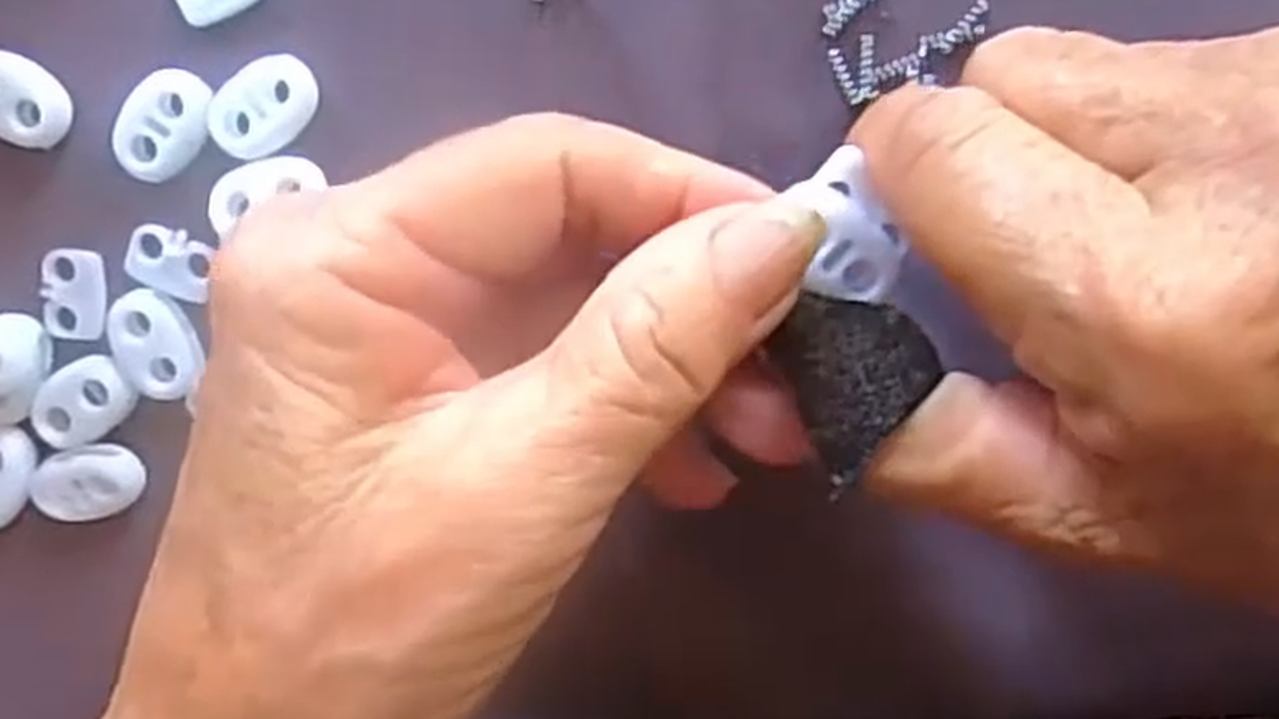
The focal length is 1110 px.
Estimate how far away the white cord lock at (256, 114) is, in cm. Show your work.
Opposite edges: (306, 64), (222, 149)
Actual span ≈ 2.3 cm
Span in pixels = √((306 - 222)² + (149 - 64)²) = 120 px
Distance from the camera = focal length · actual span / span in pixels = 1110 · 2.3 / 120 = 21.3 cm
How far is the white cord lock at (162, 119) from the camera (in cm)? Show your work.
Opposite edges: (162, 69), (162, 181)
Actual span ≈ 2.2 cm
Span in pixels = 181 - 69 = 112 px
Distance from the camera = focal length · actual span / span in pixels = 1110 · 2.2 / 112 = 21.8 cm
